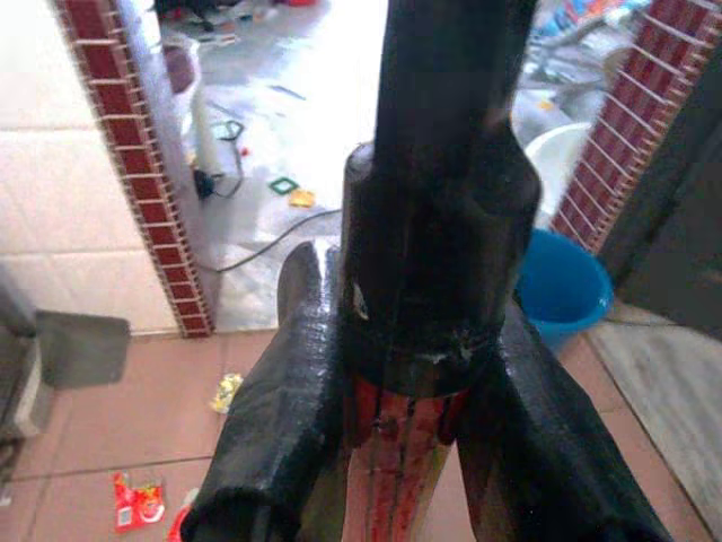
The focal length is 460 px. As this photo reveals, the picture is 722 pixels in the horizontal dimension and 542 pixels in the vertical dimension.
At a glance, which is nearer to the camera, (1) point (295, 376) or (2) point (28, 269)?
(1) point (295, 376)

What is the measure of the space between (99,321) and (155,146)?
0.452 m

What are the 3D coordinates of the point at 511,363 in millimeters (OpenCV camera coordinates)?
(20, 13, 64)

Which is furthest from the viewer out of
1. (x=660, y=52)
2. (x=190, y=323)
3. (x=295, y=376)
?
(x=190, y=323)

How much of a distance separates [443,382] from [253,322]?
101.7cm

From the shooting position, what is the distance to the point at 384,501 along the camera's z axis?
9.5 cm

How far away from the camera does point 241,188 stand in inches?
55.34

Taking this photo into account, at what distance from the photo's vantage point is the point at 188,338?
3.280 feet

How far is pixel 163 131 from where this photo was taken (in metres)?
0.724

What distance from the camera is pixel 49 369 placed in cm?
88.1

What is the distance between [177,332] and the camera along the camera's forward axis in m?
1.003

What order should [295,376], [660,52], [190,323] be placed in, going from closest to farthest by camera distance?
[295,376]
[660,52]
[190,323]

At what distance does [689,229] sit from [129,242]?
108.3 cm

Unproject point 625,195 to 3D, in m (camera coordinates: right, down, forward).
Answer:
(0.514, -0.139, 0.904)

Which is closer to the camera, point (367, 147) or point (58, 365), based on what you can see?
point (367, 147)

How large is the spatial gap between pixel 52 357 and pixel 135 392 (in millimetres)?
172

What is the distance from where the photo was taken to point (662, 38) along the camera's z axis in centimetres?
79.1

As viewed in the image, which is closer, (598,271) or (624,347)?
(598,271)

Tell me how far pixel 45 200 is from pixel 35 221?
55mm

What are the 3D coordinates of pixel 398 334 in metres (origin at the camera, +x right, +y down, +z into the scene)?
(0.004, 0.009, 0.060)

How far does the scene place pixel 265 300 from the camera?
109.1cm

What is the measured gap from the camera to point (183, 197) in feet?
2.740

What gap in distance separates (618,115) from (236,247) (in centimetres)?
92.7
